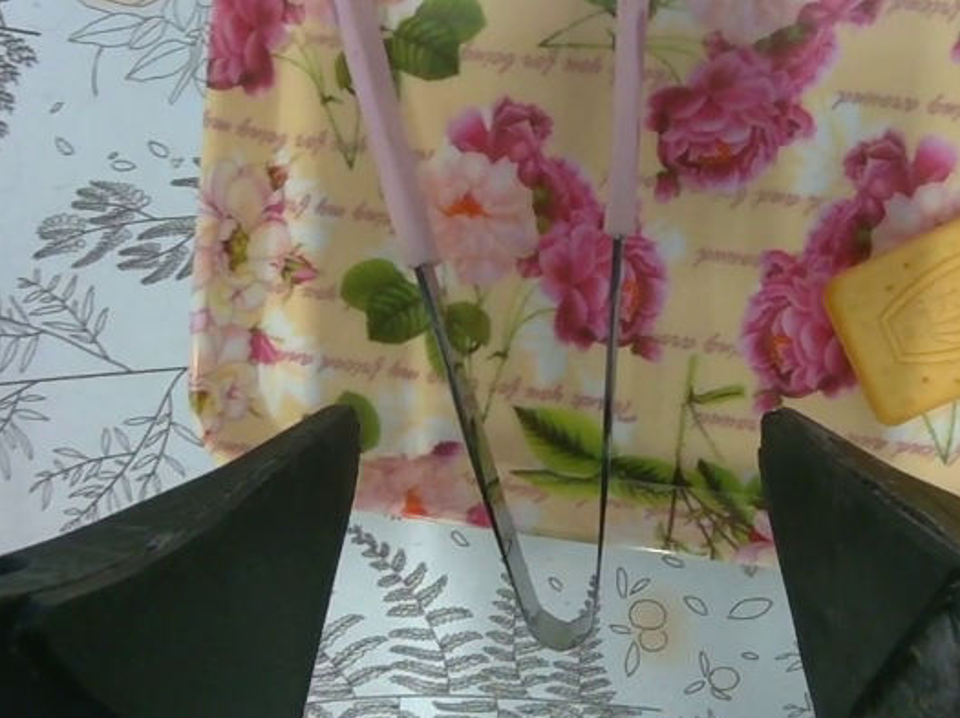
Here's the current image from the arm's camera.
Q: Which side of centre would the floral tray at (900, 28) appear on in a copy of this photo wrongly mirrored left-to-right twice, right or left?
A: right
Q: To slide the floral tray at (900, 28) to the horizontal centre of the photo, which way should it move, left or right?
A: left
